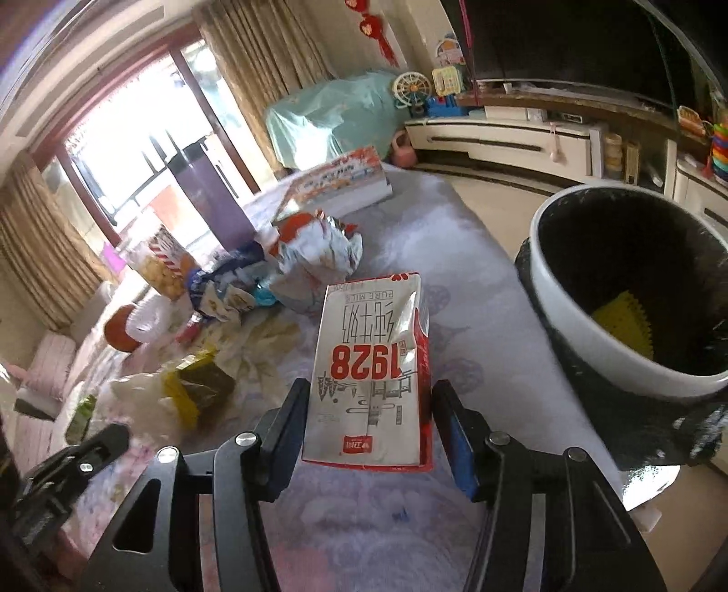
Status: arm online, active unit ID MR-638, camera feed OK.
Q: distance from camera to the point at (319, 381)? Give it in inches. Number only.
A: 4.4
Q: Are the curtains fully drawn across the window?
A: No, the curtains are open and bright light is coming through the window.
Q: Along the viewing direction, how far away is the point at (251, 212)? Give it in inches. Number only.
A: 20.4
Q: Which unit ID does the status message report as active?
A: The active unit ID is MR-638.
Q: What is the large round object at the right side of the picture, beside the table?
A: It is a trash bin with a white rim and a dark liner.
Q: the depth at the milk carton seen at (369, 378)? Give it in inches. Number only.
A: 4.2
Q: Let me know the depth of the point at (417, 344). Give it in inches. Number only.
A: 4.3
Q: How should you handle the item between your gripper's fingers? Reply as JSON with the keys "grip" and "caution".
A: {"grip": "gentle, on the two opposite sides", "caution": "avoid squeezing hard, as the carton could crush and any liquid left inside could leak"}
